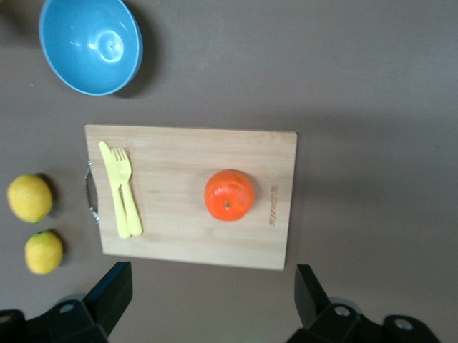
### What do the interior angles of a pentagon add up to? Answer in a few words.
540 degrees

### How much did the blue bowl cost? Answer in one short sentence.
The photo doesn't show what the bowl cost, so I can't tell.

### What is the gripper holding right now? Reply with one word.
Nothing

### How deep is the board at (179, 236) relative to the fingertips, in the gripper's pointing direction?
About 31.2 cm

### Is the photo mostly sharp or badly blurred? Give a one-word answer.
Sharp

### Side of the board at (179, 236) with respect to the end effector: left or right?
Left

